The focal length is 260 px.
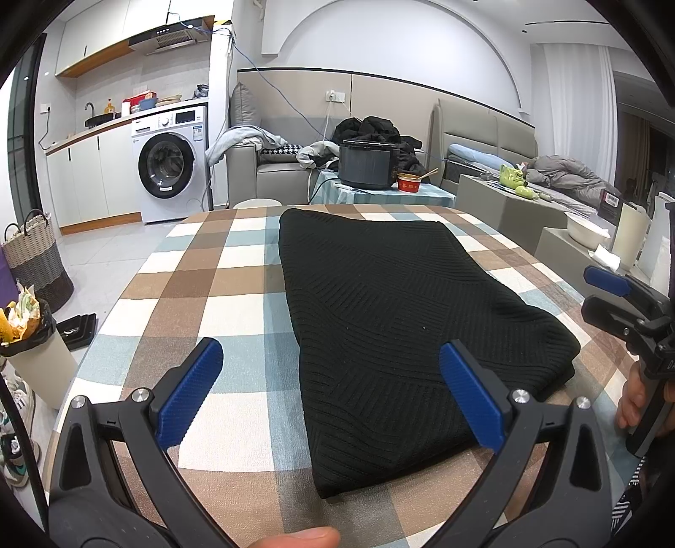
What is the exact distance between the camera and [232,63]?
1.569 meters

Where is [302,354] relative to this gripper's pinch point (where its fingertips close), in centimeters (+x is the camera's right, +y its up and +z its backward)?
(-2.0, -3.7, -7.3)

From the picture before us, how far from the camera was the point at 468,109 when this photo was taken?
244.5cm

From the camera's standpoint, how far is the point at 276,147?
6.015ft

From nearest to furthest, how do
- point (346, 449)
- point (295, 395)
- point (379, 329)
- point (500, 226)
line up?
1. point (346, 449)
2. point (295, 395)
3. point (379, 329)
4. point (500, 226)

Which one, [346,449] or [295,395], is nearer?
[346,449]

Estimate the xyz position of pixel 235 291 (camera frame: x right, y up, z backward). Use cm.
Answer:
(-11.1, -3.0, -30.3)

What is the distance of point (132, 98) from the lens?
1632 millimetres

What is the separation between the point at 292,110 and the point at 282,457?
272.0 cm

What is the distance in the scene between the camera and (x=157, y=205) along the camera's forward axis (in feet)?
6.123

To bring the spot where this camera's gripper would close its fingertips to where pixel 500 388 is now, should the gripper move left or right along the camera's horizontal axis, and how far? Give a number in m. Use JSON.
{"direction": "right", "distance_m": 0.061}

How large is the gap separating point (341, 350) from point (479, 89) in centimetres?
374.4

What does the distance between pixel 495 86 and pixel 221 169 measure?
357.4 cm

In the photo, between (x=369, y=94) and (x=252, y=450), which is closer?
(x=252, y=450)

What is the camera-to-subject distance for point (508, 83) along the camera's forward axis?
2.325 metres

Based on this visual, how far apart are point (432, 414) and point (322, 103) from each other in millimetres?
2803

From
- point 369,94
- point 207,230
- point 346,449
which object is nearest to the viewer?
point 346,449

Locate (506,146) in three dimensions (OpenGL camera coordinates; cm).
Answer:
(241.2, 162.5, -264.1)

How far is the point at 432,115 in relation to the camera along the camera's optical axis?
8.298 ft

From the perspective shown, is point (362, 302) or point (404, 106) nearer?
point (362, 302)

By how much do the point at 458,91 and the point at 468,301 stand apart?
3368 mm

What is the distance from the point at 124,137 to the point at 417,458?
2.619 metres

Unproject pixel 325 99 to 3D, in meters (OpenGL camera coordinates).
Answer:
(-0.017, 1.714, -2.299)

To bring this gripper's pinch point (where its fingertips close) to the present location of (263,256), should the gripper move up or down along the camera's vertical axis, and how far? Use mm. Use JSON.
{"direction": "up", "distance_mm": 50}

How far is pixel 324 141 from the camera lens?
173.9 centimetres

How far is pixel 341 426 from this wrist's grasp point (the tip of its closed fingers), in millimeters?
72

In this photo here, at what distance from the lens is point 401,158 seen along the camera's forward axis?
5.051 feet
